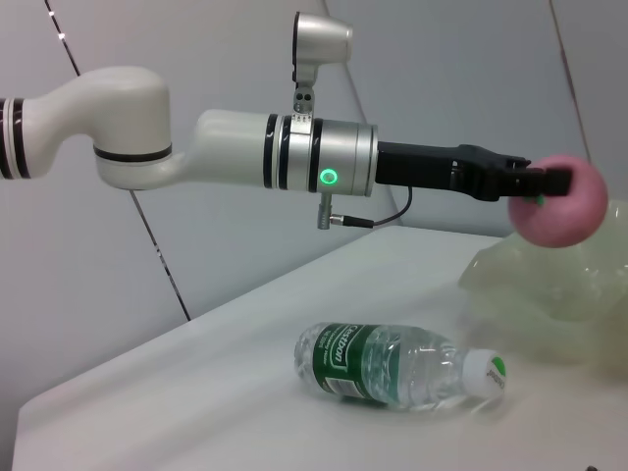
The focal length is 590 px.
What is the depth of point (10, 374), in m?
0.778
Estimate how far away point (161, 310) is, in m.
0.867
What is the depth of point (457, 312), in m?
0.588
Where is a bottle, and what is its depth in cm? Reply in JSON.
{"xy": [395, 365], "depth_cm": 43.8}
